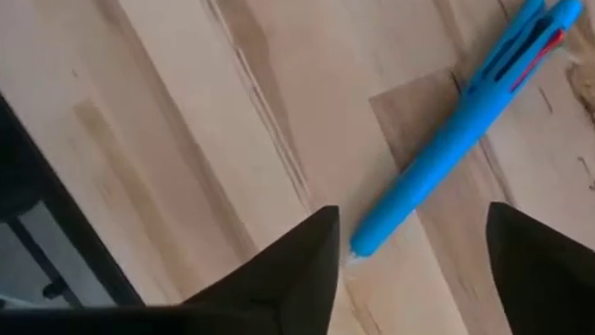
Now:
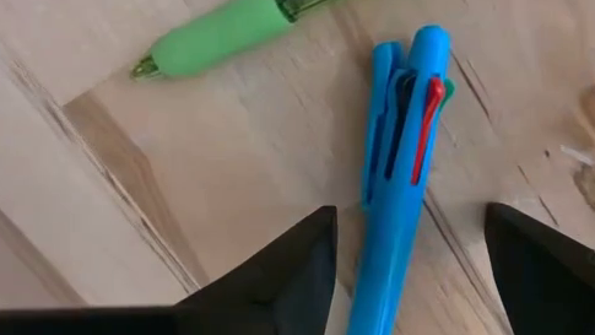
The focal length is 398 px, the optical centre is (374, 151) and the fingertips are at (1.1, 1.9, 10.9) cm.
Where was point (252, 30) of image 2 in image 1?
out of view
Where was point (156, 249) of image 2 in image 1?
[260, 112]
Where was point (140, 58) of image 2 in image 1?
out of view
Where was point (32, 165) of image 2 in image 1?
[186, 38]
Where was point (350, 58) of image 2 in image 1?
out of view
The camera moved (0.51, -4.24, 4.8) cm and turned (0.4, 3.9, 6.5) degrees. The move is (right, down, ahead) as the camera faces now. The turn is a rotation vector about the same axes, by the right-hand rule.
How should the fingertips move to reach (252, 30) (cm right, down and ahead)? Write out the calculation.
Same point in image 1: out of view, so can't triangulate
Depth by eye ≈ 9.2 cm
Right of the camera = (x - centre x) * depth / focal length = (252 - 374) * 9.2 / 398 = -2.8 cm
Down from the camera = (y - centre y) * depth / focal length = (30 - 151) * 9.2 / 398 = -2.8 cm
From the fingertips = (right, down, depth) - fingertips = (-2.8, -2.8, 9.2) - (1.1, 1.9, 10.9) = (-3.9, -4.7, -1.7) cm
Between the fingers? no
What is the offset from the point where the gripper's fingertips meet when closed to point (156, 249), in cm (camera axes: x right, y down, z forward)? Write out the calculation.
Same point in image 1: (260, 112)
Lens distortion: small
With the camera's turn undone = (260, 112) rotated by (-0.4, -3.9, -6.5) degrees = (227, 129)
Parallax in y = 129 - 249 = -120 px
Pixels from centre = 129 - 151 = -22 px
Depth = (focal length * move down - pixels from centre * move ahead) / parallax = (398 * (-4.24) - (-22) * 4.8) / (-120) = (-1687.52 - (-105.6)) / (-120) = -1581.92 / (-120) = 13.2 cm
Right of the camera = (x - centre x) * depth / focal length = (156 - 374) * 13.2 / 398 = -7.2 cm
Down from the camera = (y - centre y) * depth / focal length = (249 - 151) * 13.2 / 398 = 3.3 cm
From the fingertips = (right, down, depth) - fingertips = (-7.2, 3.3, 13.2) - (1.1, 1.9, 10.9) = (-8.3, 1.4, 2.3) cm
Between the fingers? no
